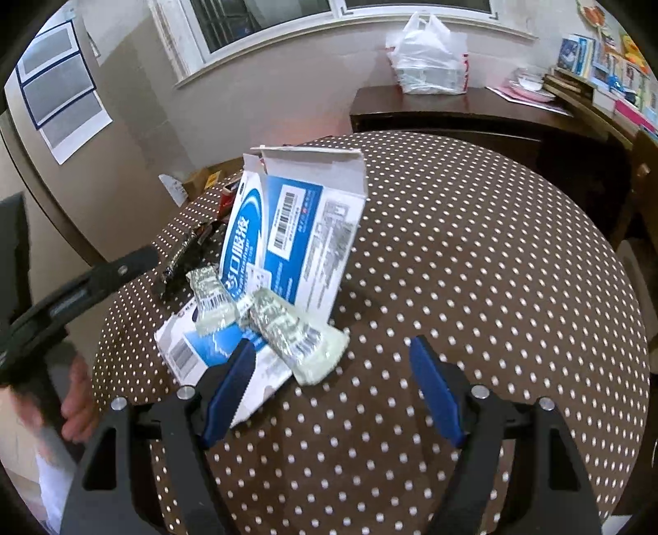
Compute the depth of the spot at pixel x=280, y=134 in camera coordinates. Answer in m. 1.059 metres
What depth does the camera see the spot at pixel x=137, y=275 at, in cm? 14.1 centimetres
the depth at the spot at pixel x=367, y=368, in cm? 13.7 centimetres
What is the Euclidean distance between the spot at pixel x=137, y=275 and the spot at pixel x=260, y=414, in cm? 12.7 centimetres
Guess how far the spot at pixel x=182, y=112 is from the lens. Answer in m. 0.952 metres
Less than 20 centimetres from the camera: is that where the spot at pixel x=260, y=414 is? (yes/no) yes
